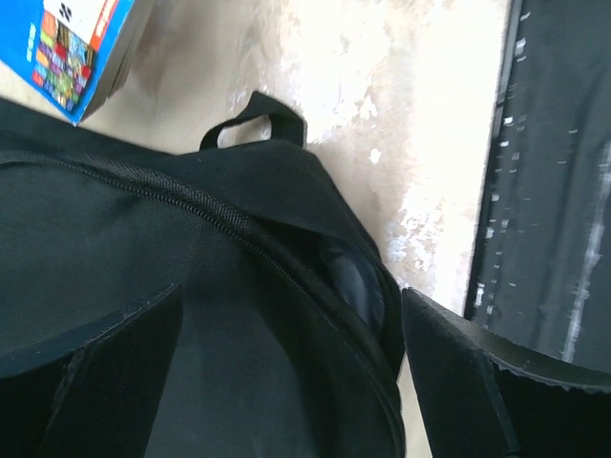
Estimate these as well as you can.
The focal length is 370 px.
hand lateral shift for the black strap at <287, 123>: 0.007 meters left.
the book at <71, 48> left/right of gripper: Left.
the zip at <83, 164> horizontal side vs hand: Left.
remaining stroke from the gripper tips to the black strap at <287, 123>: 0.145 meters.
the zip at <83, 164> depth value: 0.150 meters.
fingertip plane to the book at <71, 48>: 0.118 meters.
